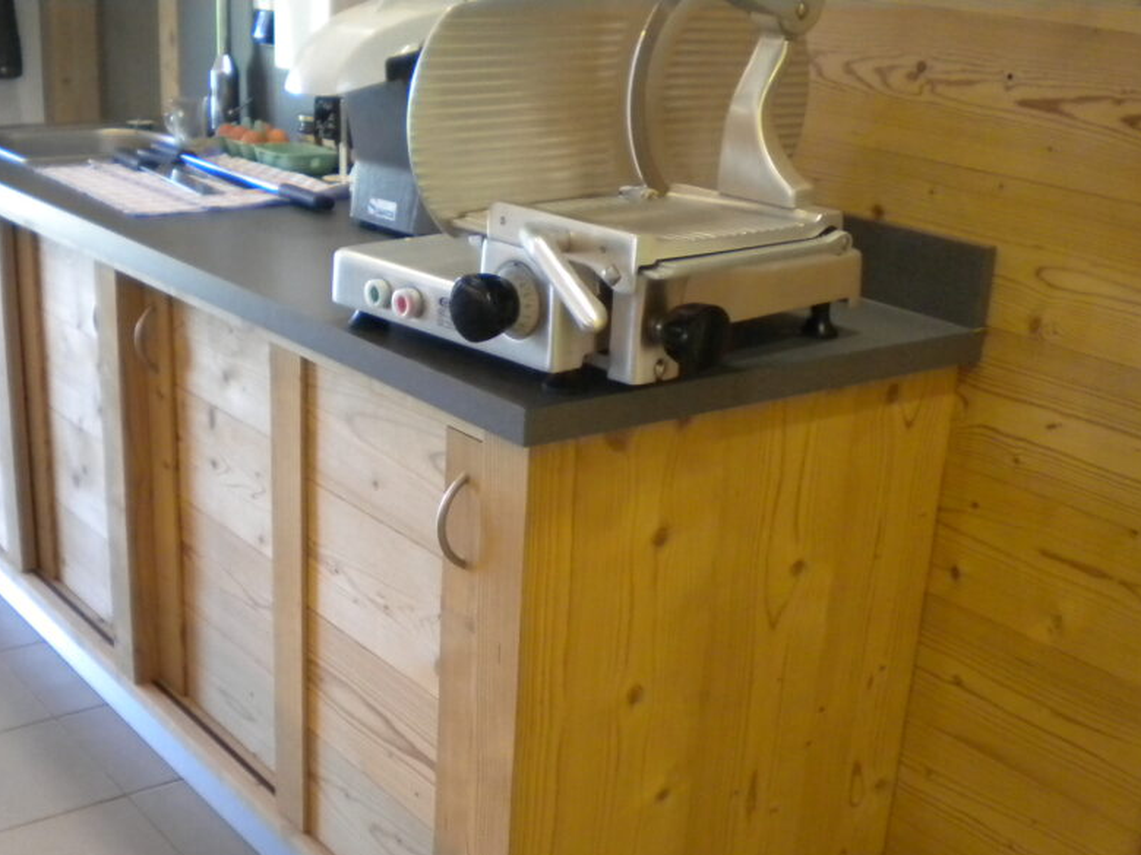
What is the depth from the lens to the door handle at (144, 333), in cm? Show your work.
Edge pixels: (151, 303), (153, 372)
Real size parallel to the image plane ≈ 10.5 cm
Size in the image = √((153 - 151)² + (372 - 303)²) = 69 px
Focal length ≈ 1510 px
Depth = focal length × real size / size in the image = 1510 × 10.5 / 69 = 229.8 cm
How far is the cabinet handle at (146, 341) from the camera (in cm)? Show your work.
Edge pixels: (149, 303), (151, 372)
Real size parallel to the image plane ≈ 10.5 cm
Size in the image = √((151 - 149)² + (372 - 303)²) = 69 px
Depth = focal length × real size / size in the image = 1510 × 10.5 / 69 = 229.8 cm
